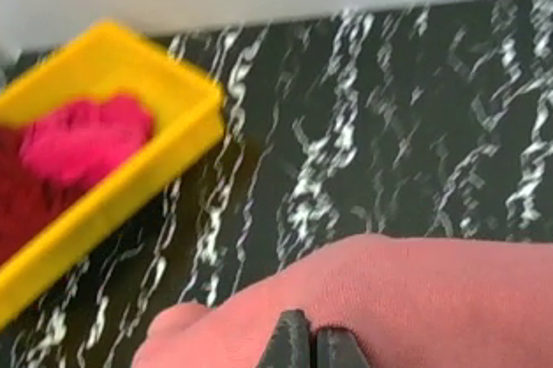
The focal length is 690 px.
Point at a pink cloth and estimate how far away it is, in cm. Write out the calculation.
Location: (81, 138)
Edge pixels: (32, 172), (143, 107)
Size in pixels = √((143 - 32)² + (172 - 107)²) = 129 px
Actual size ≈ 13.9 cm
Depth = focal length · actual size / size in pixels = 690 · 13.9 / 129 = 74.3 cm
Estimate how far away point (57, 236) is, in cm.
68.3
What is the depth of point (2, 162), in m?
0.73
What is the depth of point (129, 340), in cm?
69.2
